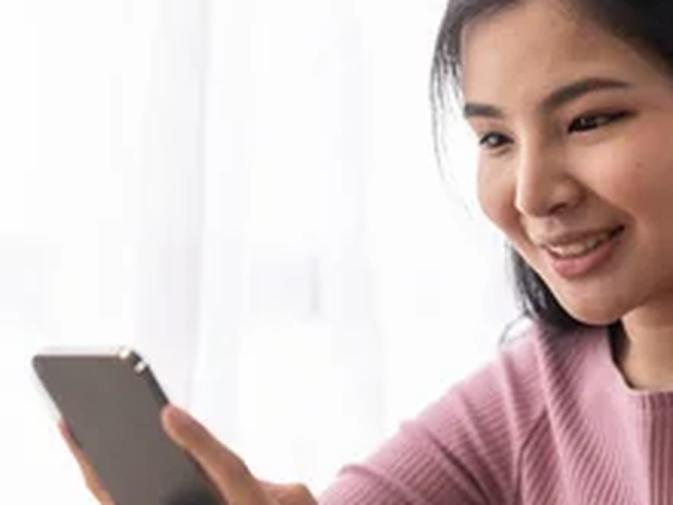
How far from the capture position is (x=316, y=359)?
2729 mm

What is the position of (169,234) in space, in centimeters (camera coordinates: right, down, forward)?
(-19, -2, 255)

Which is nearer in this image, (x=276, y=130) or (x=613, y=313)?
(x=613, y=313)

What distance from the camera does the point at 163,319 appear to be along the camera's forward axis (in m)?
2.54

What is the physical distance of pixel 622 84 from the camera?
150 cm

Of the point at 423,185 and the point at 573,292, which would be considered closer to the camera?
the point at 573,292

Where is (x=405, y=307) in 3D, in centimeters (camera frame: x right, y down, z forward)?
(9, 7, 282)

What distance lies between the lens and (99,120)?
8.12 ft

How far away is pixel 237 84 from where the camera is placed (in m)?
2.63

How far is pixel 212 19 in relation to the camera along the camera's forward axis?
263cm

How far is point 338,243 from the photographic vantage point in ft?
8.96

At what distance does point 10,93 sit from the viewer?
7.86 feet

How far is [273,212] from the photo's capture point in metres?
2.69

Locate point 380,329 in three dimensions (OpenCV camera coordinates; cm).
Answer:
(5, 9, 278)

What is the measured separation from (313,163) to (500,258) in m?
0.28

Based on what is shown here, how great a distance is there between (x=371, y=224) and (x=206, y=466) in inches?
63.8

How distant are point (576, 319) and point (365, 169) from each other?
1089mm

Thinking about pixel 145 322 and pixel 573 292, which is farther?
pixel 145 322

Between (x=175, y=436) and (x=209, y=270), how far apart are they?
142 centimetres

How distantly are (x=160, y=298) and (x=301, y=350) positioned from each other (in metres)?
0.24

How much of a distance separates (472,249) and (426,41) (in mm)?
269
